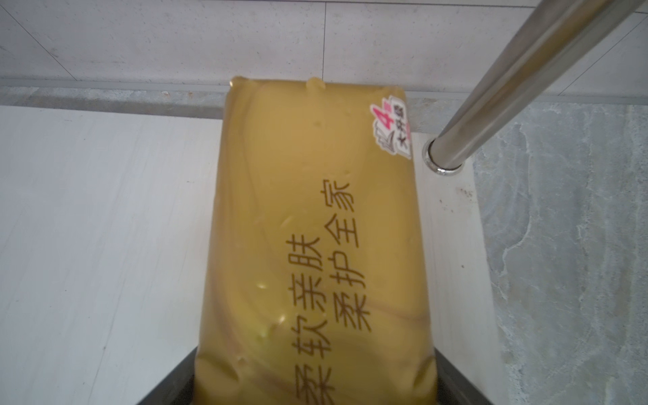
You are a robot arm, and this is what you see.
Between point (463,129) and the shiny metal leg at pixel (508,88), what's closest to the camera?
the shiny metal leg at pixel (508,88)

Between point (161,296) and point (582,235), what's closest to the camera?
point (161,296)

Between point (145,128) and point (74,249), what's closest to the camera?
point (74,249)

